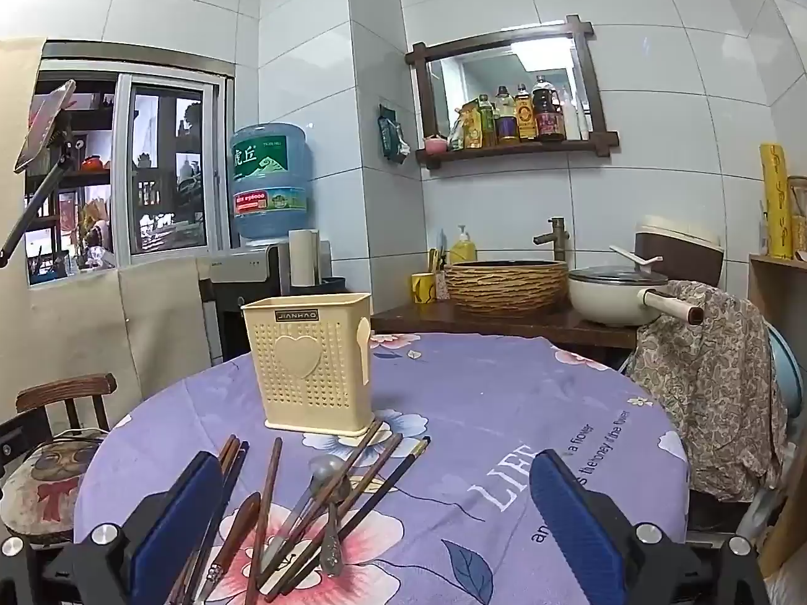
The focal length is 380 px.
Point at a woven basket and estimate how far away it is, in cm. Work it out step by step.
Pixel: (485, 287)
Endpoints: (506, 261), (507, 314)
Apparent size = √((507 - 506)² + (314 - 261)²) = 53 px
Real size ≈ 14.0 cm
Distance = focal length × real size / apparent size = 380 × 14.0 / 53 = 100.4 cm
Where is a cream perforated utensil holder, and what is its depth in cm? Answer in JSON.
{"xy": [310, 348], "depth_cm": 41.1}
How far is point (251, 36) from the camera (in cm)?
118.6
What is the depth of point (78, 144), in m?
0.91
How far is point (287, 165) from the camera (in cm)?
109.4
